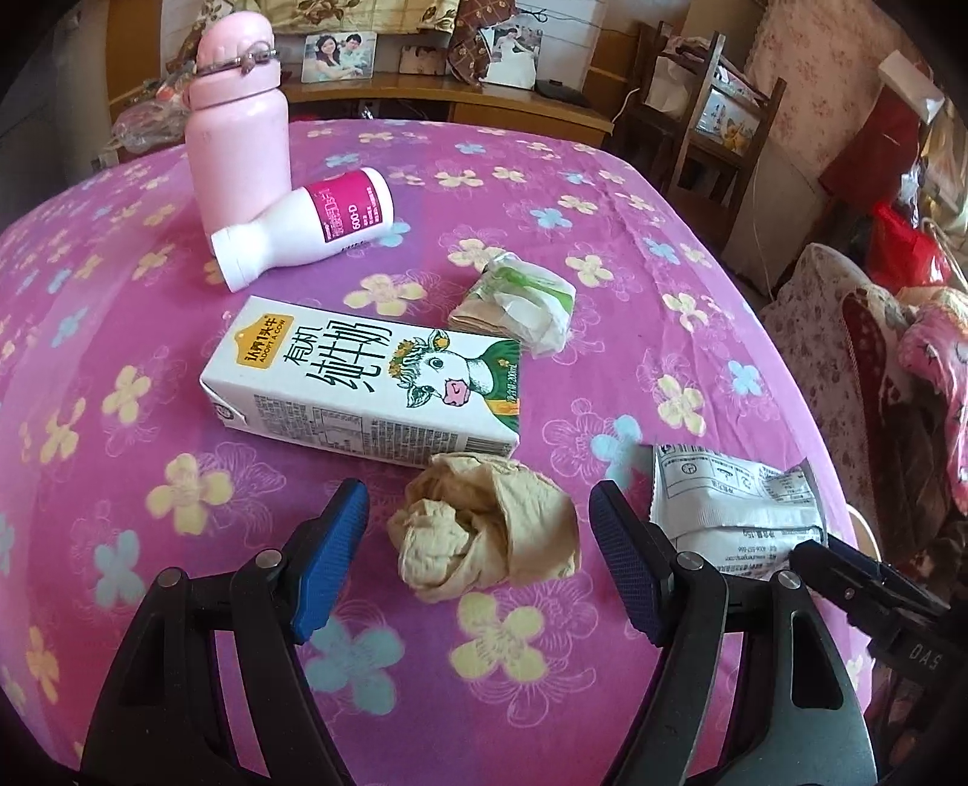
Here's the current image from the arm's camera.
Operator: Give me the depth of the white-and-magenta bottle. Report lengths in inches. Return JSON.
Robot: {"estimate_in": 7.0}
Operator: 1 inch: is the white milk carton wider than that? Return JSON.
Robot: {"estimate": true}
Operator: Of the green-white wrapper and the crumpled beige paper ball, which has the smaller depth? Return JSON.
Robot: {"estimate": "crumpled beige paper ball"}
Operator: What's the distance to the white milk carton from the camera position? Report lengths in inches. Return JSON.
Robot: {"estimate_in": 4.7}
